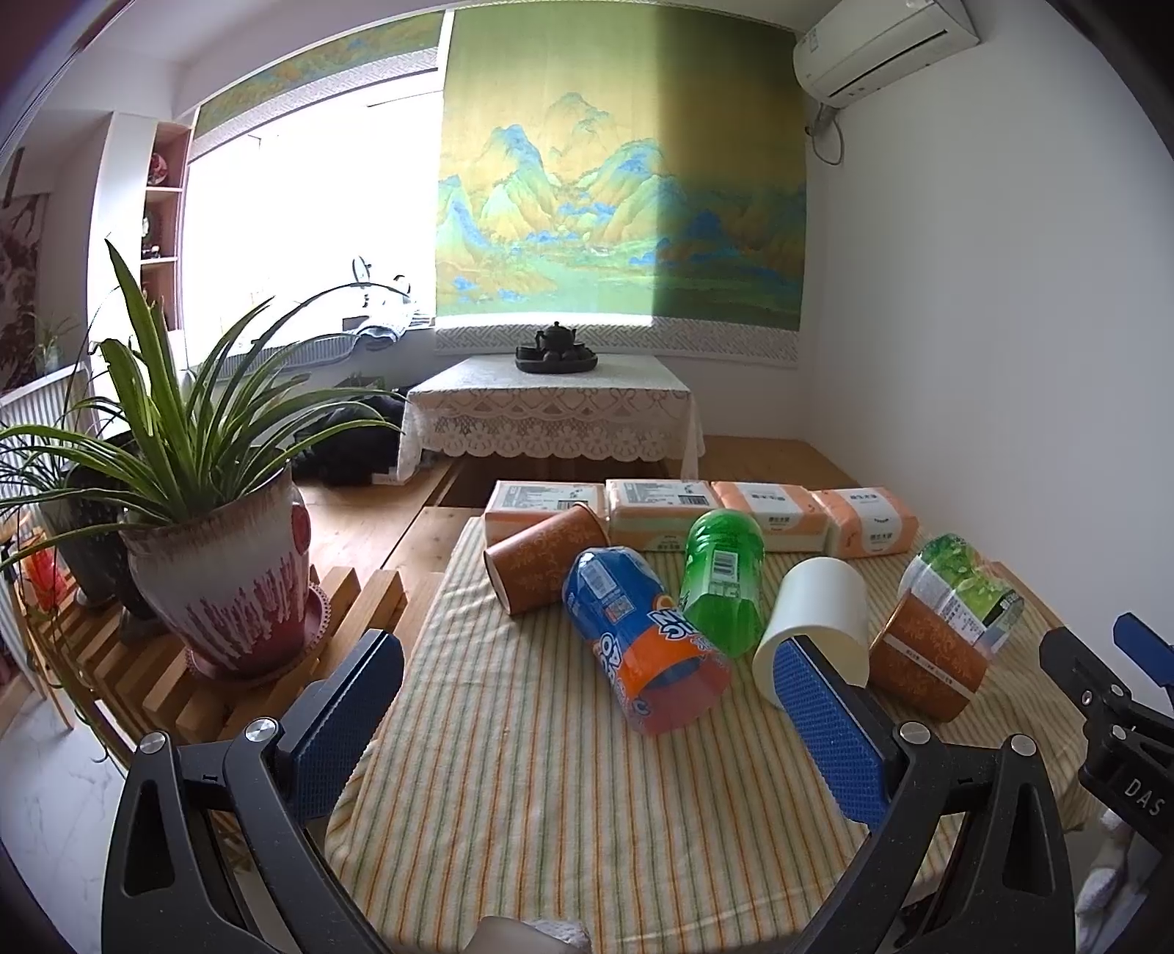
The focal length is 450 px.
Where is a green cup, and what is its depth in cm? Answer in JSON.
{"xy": [723, 580], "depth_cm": 29.3}
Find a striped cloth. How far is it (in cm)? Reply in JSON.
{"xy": [558, 771], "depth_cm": 21.7}
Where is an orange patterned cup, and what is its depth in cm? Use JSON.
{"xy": [540, 558], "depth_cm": 32.5}
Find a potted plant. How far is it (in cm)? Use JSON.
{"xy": [221, 573], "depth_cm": 21.0}
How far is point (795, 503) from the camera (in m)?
0.429
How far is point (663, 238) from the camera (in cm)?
149.3
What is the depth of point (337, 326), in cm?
168.5
